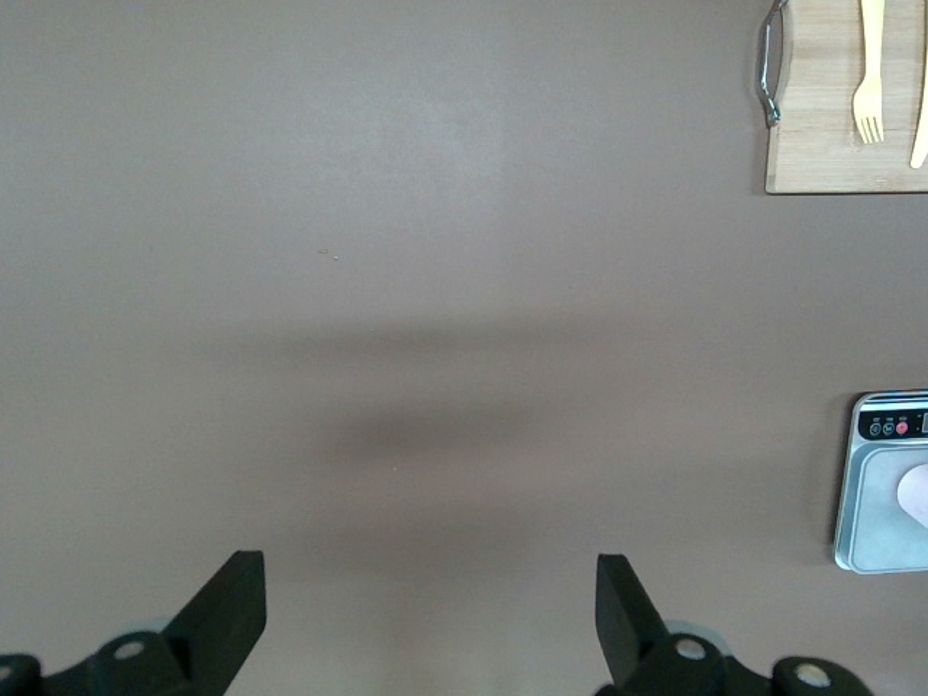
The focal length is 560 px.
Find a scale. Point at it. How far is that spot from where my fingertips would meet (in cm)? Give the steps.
Where the fingertips would meet: at (433, 566), depth ≈ 16.4 cm
Scale: at (880, 537), depth ≈ 58.9 cm
Forward = object depth - fingertip depth = 58.9 - 16.4 = 42.5 cm
Right of the fingertips ≈ 44.6 cm
Down from the fingertips ≈ 13.1 cm
Distance = sqrt(forward^2 + right^2 + down^2) = sqrt(42.5^2 + 44.6^2 + 13.1^2) = 63.0 cm
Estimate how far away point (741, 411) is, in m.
0.58
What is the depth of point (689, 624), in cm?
63.5
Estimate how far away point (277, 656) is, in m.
0.61
